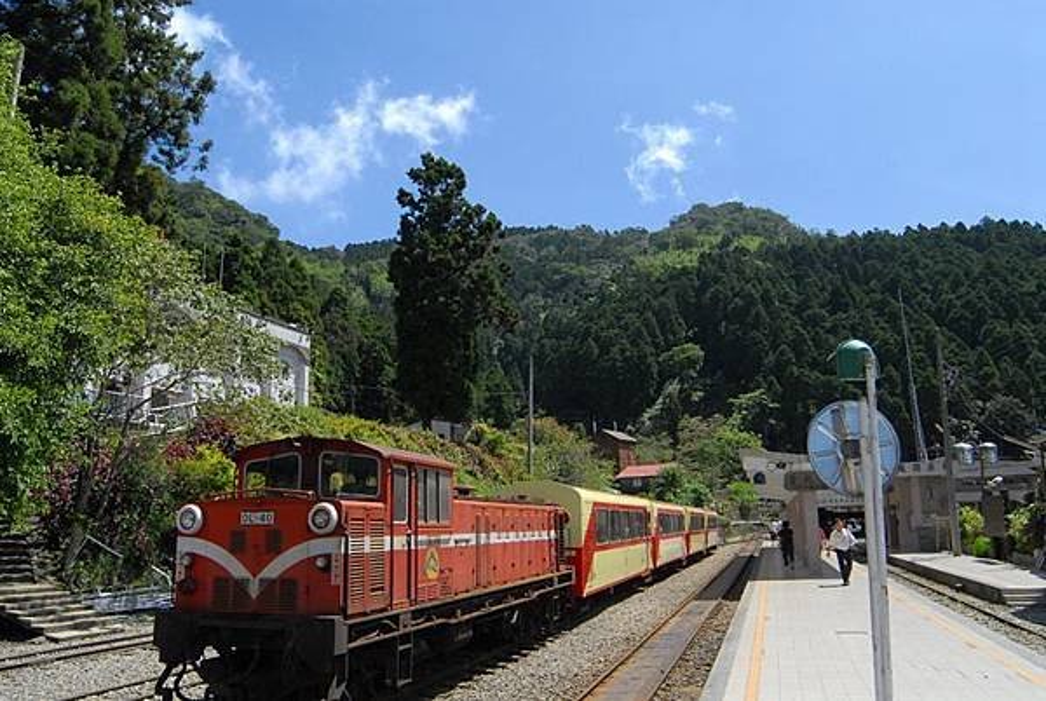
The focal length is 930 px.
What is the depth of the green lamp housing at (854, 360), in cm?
629.7
